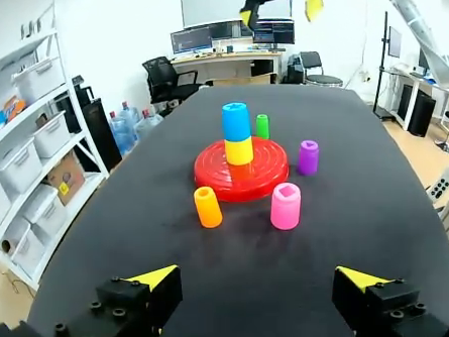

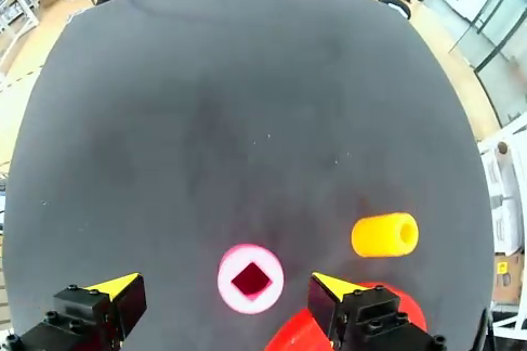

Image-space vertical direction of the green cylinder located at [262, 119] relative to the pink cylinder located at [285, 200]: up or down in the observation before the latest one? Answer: up
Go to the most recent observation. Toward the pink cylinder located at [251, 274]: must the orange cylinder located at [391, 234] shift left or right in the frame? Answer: left
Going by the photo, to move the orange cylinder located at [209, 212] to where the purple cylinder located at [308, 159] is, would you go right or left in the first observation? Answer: right
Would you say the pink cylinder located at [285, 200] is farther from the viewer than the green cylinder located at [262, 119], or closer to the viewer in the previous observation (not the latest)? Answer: closer
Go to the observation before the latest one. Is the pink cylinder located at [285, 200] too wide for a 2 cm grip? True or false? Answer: True
